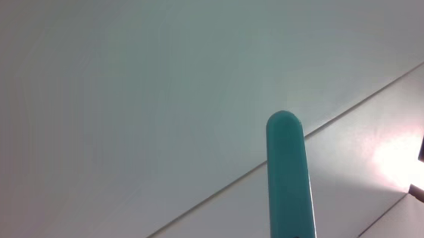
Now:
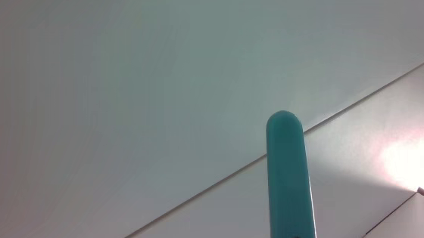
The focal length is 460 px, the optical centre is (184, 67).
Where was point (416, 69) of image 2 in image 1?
[408, 74]
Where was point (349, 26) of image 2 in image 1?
[343, 34]
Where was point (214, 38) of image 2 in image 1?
[211, 52]
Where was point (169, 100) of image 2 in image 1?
[167, 114]
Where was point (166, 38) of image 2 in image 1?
[164, 54]
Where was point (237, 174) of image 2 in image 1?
[233, 185]
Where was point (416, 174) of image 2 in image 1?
[409, 172]
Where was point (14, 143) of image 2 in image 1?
[11, 165]
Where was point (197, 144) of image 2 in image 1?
[194, 157]
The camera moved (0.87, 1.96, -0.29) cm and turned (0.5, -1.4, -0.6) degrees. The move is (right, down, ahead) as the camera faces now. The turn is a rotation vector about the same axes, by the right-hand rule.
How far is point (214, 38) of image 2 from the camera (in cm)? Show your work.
Same point in image 1: (211, 52)
Lens distortion: small
Without the rotation = (211, 52) rotated by (-0.5, 1.4, 0.6) degrees = (222, 56)
Shift in y = 56 − 38 = 18 px
Pixels from centre = 56 − 67 = -11 px
Depth = (focal length × move down − pixels from centre × move ahead) / shift = (460 × 1.96 − (-11) × (-0.29)) / 18 = (901.6 − 3.19) / 18 = 898.41 / 18 = 49.9 cm
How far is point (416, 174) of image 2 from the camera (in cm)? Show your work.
Same point in image 1: (409, 172)
Lens distortion: small
Without the rotation = (409, 172) rotated by (-0.5, 1.4, 0.6) degrees = (422, 180)
Shift in x = 422 − 416 = 6 px, too small to triangulate
Estimated depth ≈ 105.9 cm
